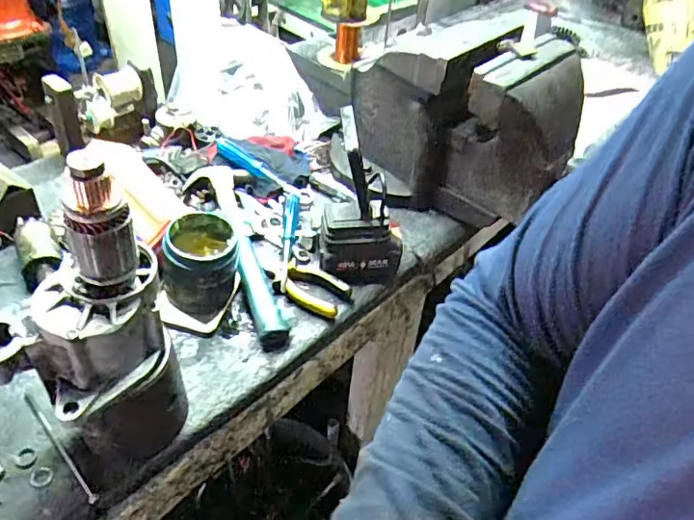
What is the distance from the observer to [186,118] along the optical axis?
0.94m

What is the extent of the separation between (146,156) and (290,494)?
0.66 metres

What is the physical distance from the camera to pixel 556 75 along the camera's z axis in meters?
0.71

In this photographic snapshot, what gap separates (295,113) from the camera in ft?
3.19

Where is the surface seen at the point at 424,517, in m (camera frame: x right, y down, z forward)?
(0.039, 0.128, 0.270)

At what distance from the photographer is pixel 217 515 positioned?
92.6 cm

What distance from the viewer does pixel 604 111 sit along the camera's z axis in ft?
3.87

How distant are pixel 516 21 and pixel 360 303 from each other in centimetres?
129.4

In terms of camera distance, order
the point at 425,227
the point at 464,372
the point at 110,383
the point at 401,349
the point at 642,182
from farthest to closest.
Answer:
the point at 401,349 > the point at 425,227 > the point at 110,383 > the point at 464,372 > the point at 642,182

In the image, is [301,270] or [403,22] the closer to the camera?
[301,270]

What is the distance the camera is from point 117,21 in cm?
134.1

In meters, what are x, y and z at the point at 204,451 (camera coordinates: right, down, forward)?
(-0.163, 0.220, 0.623)

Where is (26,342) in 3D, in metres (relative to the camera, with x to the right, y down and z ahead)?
(-0.267, 0.069, 0.452)

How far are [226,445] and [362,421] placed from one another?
438 mm

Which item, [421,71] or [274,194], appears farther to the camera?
[274,194]

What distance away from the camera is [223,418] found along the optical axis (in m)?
0.63

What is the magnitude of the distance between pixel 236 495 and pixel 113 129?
0.66 metres

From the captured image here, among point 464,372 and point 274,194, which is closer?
point 464,372

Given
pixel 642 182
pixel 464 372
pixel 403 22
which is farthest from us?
pixel 403 22

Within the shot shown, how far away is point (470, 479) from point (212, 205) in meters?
0.63

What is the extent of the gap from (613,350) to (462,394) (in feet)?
0.31

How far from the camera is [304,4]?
158.3 cm

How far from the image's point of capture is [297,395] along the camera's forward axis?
0.73 m
